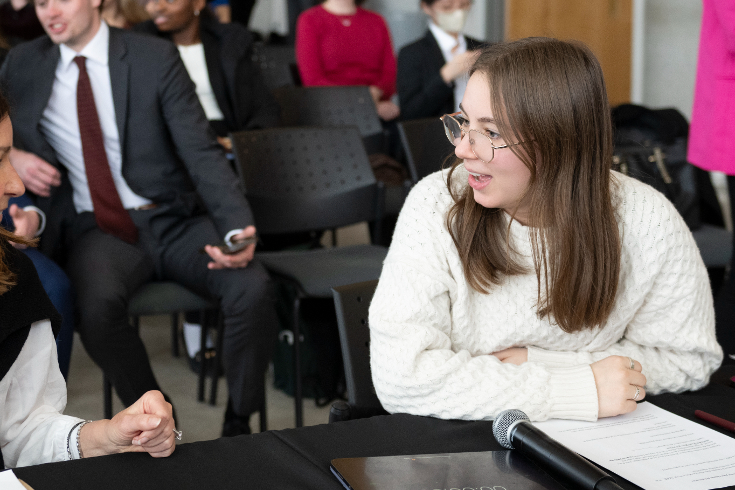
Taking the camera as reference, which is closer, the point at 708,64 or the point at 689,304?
the point at 689,304

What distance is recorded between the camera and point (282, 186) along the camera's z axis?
11.9 feet

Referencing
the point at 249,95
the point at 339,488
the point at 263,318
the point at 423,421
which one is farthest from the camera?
the point at 249,95

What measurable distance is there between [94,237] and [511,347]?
1.71 m

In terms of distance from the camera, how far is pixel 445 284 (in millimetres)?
1800

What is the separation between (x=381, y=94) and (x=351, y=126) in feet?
6.05

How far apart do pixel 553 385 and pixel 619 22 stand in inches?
305

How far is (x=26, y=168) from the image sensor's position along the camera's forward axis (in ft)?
10.5

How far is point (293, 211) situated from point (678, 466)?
7.56 ft

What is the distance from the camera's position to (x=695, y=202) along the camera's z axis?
13.1 feet

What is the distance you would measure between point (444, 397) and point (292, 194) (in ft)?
6.78

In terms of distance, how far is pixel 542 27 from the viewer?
8.77 metres

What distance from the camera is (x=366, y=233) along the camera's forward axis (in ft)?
20.0

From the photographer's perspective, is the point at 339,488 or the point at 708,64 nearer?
the point at 339,488

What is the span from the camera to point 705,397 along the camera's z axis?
1.74 metres

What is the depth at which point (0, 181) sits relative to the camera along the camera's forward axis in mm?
1616

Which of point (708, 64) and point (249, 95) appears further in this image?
point (249, 95)

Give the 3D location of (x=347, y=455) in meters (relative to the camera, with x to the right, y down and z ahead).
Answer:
(-0.03, 0.26, 1.47)

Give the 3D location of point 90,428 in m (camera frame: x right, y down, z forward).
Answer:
(-0.39, 0.26, 1.61)

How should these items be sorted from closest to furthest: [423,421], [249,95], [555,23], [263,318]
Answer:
[423,421], [263,318], [249,95], [555,23]

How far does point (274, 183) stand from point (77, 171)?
0.61 meters

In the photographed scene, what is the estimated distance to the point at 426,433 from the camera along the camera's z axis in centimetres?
156

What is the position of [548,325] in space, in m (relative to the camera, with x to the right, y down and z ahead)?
(0.28, 0.13, 1.86)
